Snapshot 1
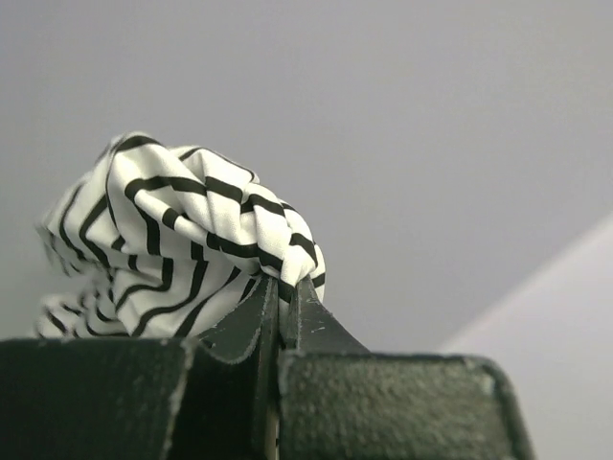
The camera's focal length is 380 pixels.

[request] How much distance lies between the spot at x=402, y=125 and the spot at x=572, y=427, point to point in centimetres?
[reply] 64.0 centimetres.
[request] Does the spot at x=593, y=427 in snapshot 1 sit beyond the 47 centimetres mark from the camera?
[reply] Yes.
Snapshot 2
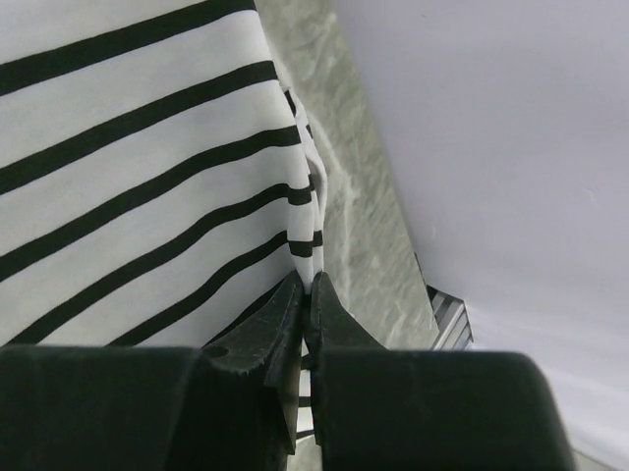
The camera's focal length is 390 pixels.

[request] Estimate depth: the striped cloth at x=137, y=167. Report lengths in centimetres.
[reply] 11.9 centimetres.
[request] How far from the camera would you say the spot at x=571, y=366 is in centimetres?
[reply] 35.0 centimetres.
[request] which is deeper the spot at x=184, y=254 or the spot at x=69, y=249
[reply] The spot at x=184, y=254.
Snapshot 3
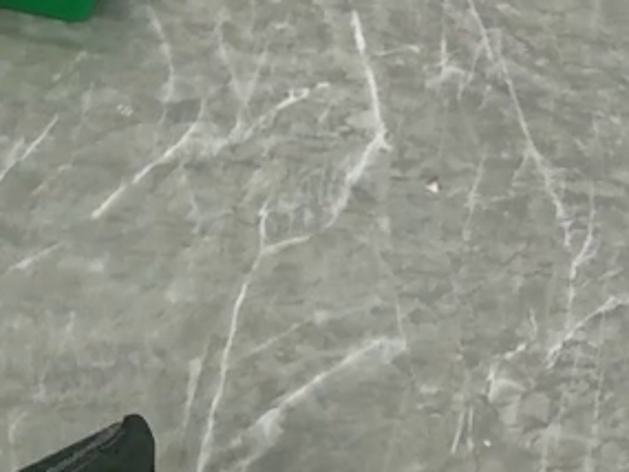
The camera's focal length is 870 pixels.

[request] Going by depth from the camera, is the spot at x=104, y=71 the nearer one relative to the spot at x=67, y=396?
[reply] No.
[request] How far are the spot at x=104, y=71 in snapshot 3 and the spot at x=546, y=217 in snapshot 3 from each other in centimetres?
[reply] 27.2 centimetres.
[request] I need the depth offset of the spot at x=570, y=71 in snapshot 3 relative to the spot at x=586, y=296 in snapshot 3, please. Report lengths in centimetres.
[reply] 9.7 centimetres.
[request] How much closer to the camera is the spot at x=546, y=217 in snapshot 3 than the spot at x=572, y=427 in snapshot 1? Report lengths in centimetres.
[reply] 12.1 centimetres.
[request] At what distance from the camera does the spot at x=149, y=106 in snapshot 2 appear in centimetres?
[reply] 11.7 centimetres.
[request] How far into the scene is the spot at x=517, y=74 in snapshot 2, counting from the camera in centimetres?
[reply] 16.5 centimetres.
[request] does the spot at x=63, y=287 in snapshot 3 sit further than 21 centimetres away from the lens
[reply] Yes.
